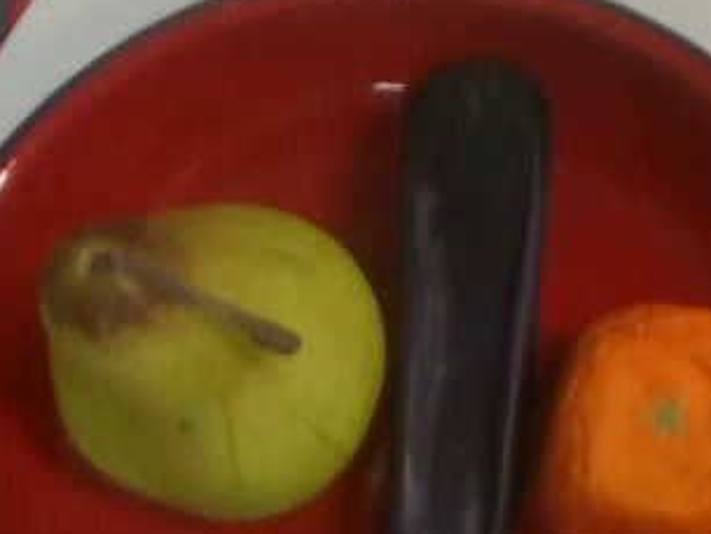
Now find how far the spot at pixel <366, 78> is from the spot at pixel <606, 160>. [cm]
approx 6.7 centimeters
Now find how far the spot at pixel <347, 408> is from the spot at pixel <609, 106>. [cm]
approx 11.2 centimeters
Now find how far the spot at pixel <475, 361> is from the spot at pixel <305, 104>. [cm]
approx 9.4 centimeters
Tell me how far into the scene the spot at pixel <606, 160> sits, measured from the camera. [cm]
About 37.5 centimeters.
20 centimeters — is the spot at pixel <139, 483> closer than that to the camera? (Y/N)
N.
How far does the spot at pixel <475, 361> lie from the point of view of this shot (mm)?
The spot at pixel <475, 361> sits about 330 millimeters away.
